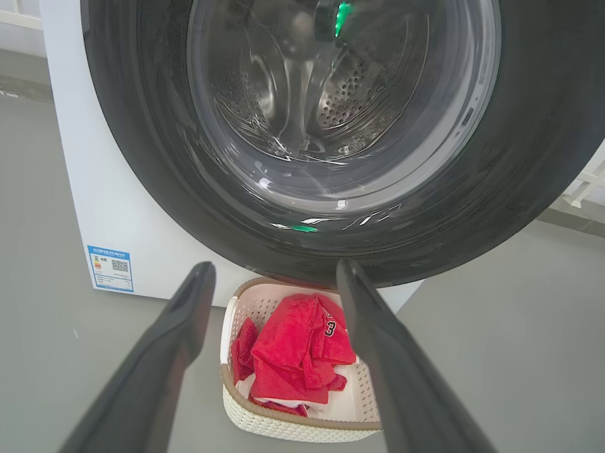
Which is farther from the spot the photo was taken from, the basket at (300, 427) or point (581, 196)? It's point (581, 196).
